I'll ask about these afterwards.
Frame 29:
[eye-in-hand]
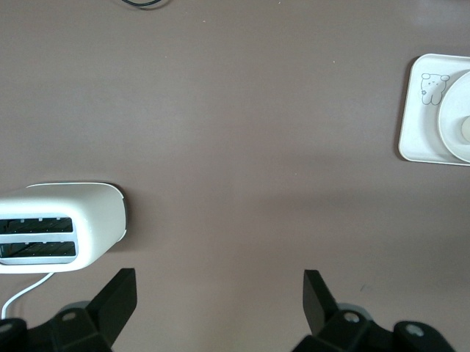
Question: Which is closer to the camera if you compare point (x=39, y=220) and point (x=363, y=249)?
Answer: Point (x=39, y=220).

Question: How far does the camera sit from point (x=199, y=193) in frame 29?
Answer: 61.8 cm.

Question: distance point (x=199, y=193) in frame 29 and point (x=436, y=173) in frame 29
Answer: 52.3 cm.

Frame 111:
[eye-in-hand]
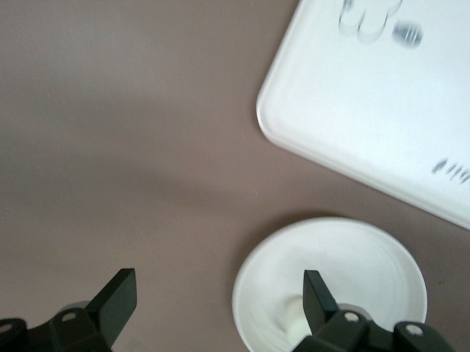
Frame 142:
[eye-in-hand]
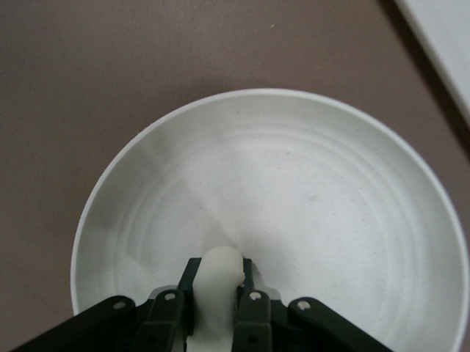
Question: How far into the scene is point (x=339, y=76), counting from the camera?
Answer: 15.3 cm.

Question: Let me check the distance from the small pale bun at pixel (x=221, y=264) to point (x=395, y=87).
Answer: 13.0 cm.

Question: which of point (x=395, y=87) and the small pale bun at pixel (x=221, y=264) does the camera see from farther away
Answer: Point (x=395, y=87).

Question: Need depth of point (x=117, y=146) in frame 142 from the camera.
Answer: 16.2 cm.

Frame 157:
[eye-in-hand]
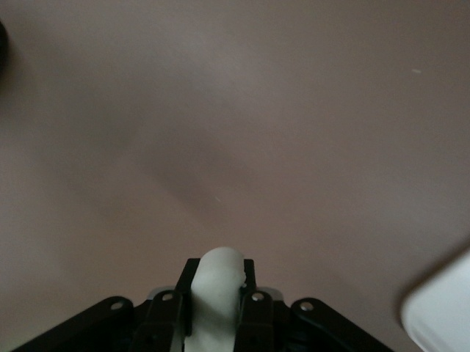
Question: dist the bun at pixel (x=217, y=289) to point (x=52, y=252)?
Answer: 37.7 cm.

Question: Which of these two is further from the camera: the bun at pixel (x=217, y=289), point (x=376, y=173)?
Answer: Point (x=376, y=173).

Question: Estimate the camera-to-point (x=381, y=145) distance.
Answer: 28.3 cm.

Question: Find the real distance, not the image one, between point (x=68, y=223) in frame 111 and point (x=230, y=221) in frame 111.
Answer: 18.7 cm.

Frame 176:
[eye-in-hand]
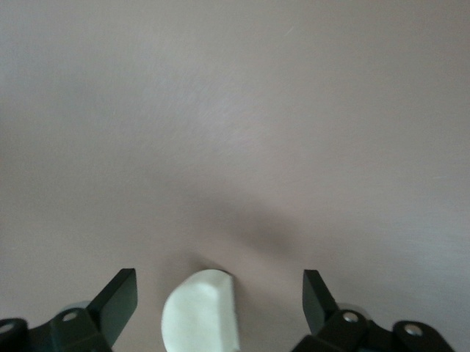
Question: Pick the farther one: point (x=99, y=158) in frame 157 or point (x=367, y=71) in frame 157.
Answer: Point (x=99, y=158) in frame 157.

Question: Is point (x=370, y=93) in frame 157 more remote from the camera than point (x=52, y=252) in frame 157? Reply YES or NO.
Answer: NO.

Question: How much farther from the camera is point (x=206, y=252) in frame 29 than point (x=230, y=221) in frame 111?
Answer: 32.9 cm.

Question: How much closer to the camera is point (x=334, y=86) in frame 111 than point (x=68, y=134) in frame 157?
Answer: 10.7 cm.

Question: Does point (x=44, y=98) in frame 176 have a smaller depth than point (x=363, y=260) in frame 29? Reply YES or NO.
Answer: YES.

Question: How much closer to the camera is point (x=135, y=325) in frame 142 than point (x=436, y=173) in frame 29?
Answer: 51.3 cm.

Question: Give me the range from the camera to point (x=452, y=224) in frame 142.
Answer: 14.0 cm.

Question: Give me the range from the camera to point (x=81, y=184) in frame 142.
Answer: 16.4 cm.

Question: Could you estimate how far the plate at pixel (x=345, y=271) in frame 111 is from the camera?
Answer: 30.7 cm.

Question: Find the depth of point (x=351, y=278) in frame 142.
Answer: 15.6 cm.

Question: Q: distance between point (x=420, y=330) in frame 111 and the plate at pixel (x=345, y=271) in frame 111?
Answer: 22.7 cm.

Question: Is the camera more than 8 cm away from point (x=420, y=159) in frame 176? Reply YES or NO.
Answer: YES.

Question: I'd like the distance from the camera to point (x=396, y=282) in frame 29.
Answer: 65.8 cm.

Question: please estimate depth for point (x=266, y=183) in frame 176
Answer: 19.7 cm.

